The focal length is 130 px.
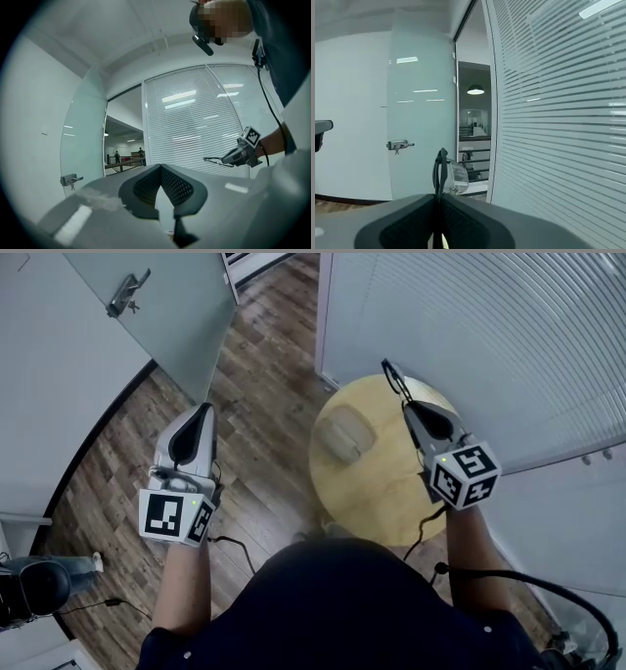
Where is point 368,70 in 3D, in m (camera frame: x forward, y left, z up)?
(1.214, 1.252, 0.725)

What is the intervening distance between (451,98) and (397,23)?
98.9 cm

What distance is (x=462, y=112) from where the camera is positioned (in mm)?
2310

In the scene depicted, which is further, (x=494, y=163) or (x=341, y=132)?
(x=341, y=132)

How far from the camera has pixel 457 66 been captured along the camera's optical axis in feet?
5.17

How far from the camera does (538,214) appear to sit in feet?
1.49

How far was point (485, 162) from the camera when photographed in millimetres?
2168

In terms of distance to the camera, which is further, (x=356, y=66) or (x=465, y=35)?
(x=465, y=35)

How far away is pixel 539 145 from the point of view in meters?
0.50

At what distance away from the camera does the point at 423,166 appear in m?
1.16

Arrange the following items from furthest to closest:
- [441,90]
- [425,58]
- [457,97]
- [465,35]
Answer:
[465,35]
[457,97]
[441,90]
[425,58]

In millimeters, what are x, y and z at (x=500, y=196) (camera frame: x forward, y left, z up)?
(690, -192, -415)

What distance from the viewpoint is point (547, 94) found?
475 mm

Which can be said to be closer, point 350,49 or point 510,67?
point 510,67

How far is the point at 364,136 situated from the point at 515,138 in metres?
1.65

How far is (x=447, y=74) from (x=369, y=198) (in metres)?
2.01

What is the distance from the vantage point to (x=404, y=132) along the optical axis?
3.170 ft

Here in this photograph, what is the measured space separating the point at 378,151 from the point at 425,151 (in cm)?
71.9

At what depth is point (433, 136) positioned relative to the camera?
1272 mm

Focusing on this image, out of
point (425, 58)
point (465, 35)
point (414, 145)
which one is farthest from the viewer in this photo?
point (465, 35)

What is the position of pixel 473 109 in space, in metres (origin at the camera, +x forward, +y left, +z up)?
(2.574, -0.055, 0.303)

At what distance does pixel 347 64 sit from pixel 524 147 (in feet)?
6.88

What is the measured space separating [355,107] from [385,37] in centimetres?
104.3
